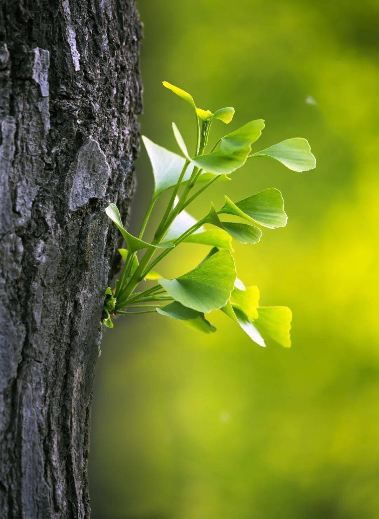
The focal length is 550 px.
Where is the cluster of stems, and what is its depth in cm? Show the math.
Pixel: (160, 233)
Edges: (127, 312), (208, 122)
Span in the image = √((208 - 127)² + (312 - 122)²) = 207 px
True span ≈ 13.1 cm
Distance from the camera = focal length × true span / span in the image = 550 × 13.1 / 207 = 34.8 cm
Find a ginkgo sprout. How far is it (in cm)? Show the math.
Pixel: (219, 237)
Edges: (185, 324), (233, 110)
Span in the image = √((233 - 185)² + (324 - 110)²) = 219 px
True span ≈ 13.3 cm
Distance from the camera = focal length × true span / span in the image = 550 × 13.3 / 219 = 33.4 cm
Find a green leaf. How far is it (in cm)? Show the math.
Pixel: (205, 283)
Edges: (173, 298), (235, 268)
Span in the image = √((235 - 173)² + (298 - 268)²) = 69 px
True span ≈ 3.8 cm
Distance from the camera = focal length × true span / span in the image = 550 × 3.8 / 69 = 30.3 cm
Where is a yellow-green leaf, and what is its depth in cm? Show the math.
Pixel: (291, 154)
Edges: (249, 155), (314, 157)
Span in the image = √((314 - 249)² + (157 - 155)²) = 65 px
True span ≈ 3.9 cm
Distance from the camera = focal length × true span / span in the image = 550 × 3.9 / 65 = 33.0 cm
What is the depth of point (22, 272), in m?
0.294
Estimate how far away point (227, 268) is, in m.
0.312
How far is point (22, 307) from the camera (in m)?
0.295
